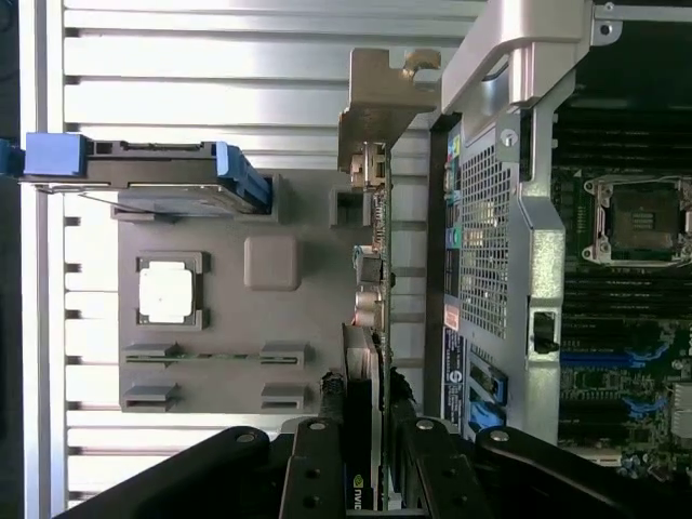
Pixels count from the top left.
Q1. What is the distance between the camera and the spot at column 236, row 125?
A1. 36.3 centimetres

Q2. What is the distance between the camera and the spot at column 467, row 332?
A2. 29.3 centimetres

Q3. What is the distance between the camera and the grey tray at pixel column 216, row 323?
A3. 36.0 centimetres

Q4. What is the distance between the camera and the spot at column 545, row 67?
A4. 20.1 centimetres

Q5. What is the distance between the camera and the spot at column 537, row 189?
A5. 21.4 centimetres

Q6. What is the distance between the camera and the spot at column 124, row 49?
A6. 36.1 centimetres

